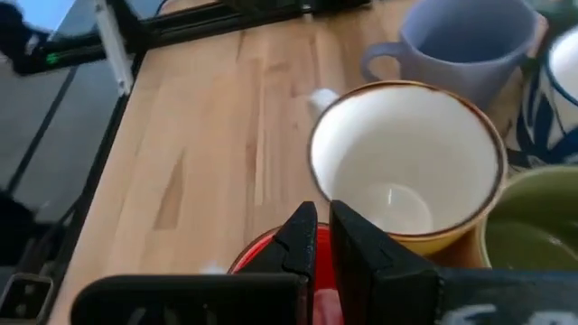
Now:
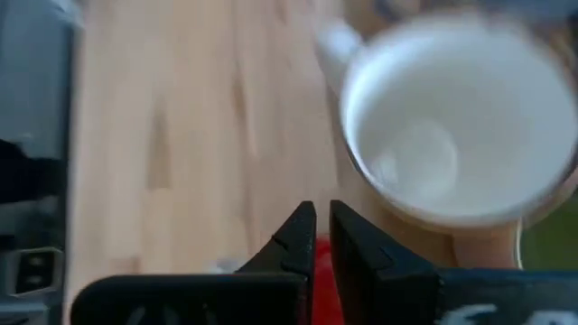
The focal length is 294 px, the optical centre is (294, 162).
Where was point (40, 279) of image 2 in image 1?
[24, 308]
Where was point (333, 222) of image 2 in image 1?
on the gripper
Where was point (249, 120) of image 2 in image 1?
[257, 173]
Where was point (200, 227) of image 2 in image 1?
[197, 268]
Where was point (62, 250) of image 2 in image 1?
[58, 281]
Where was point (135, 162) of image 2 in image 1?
[148, 204]
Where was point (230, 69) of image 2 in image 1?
[247, 132]
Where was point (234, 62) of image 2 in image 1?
[251, 127]
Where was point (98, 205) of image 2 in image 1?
[104, 241]
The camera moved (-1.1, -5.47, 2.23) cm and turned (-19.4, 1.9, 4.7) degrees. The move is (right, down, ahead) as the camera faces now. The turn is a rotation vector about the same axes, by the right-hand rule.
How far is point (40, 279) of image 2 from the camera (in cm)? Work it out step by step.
In image 1: (24, 308)
Lens distortion: small
With the camera's turn undone = (24, 308) rotated by (19.4, -1.9, -4.7) degrees = (45, 220)
Parallax in y = 220 − 279 = -59 px
Pixels from centre = 220 − 162 = 58 px
Depth = (focal length × move down − pixels from centre × move ahead) ÷ parallax = (294 × (-5.47) − 58 × 2.23) ÷ (-59) = (-1608.18 − 129.34) ÷ (-59) = -1737.52 ÷ (-59) = 29.4 cm
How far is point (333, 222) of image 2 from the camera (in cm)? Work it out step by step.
In image 1: it moves with the camera, so can't triangulate
Estimated depth ≈ 9.0 cm
